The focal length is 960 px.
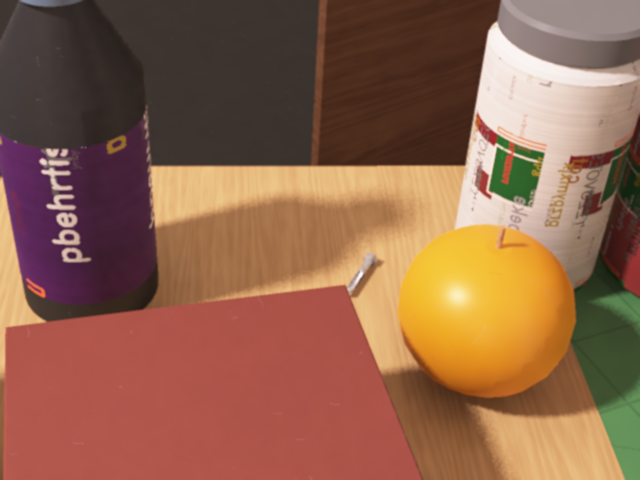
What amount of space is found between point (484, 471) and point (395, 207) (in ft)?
0.570

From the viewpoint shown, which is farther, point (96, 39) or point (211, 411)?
point (96, 39)

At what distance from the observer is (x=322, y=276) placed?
46.2 cm

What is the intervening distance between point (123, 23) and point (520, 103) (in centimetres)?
214.8

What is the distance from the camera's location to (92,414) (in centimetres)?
31.2

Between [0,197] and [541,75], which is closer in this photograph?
[541,75]

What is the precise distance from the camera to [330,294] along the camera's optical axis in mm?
364

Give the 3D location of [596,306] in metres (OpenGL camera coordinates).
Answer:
(0.131, -0.031, -0.455)

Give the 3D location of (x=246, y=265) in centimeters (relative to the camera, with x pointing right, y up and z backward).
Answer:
(-3.6, -1.2, -46.6)

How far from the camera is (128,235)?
40.6 centimetres

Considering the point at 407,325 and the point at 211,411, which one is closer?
the point at 211,411

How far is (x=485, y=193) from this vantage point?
42.7cm

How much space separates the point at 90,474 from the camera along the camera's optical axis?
294 mm

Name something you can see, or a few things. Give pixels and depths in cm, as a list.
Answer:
- bolt (362, 271): 45.9 cm

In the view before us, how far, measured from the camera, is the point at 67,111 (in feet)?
1.174

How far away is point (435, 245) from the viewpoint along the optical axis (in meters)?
0.390

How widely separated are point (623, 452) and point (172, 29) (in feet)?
7.060

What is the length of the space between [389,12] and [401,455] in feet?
3.044
